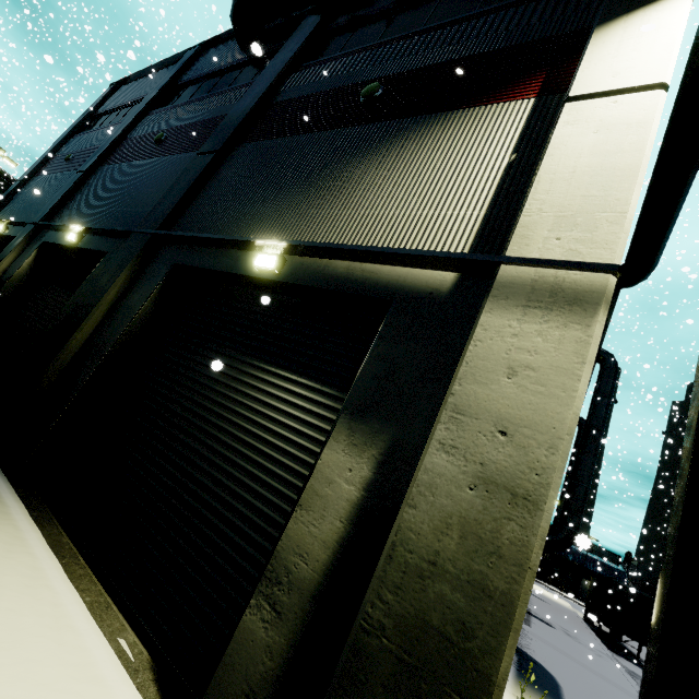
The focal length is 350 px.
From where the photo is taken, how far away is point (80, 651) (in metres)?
3.10

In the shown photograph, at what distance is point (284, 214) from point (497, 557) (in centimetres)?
563

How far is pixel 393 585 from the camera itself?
257 cm

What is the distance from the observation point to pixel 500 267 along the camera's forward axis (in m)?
3.49

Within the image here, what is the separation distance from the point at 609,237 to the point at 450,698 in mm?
3749

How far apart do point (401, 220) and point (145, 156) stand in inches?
411

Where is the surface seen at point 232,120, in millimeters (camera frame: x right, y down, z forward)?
(-2924, -5698, 8703)

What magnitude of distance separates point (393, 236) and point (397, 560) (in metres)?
3.69

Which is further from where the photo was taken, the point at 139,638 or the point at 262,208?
the point at 262,208

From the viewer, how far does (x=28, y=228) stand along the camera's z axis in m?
11.9

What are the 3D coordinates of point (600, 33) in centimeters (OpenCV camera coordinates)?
(326, -411, 454)

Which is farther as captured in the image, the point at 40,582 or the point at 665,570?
the point at 40,582

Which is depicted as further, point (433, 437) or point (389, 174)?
point (389, 174)

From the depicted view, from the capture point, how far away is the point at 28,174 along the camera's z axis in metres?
17.1

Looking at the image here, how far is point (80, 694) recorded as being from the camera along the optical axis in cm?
275

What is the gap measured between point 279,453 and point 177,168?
878cm

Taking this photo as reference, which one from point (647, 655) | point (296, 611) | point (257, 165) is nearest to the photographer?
point (647, 655)

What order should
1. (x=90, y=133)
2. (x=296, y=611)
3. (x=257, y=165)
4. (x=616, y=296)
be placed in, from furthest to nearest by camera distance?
(x=90, y=133) → (x=257, y=165) → (x=616, y=296) → (x=296, y=611)

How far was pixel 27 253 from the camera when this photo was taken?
1130 centimetres

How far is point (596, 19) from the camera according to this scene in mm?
4762

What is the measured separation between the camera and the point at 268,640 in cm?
294

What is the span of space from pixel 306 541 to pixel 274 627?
69 centimetres

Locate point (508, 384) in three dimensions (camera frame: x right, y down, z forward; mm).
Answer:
(1325, 296, 2914)
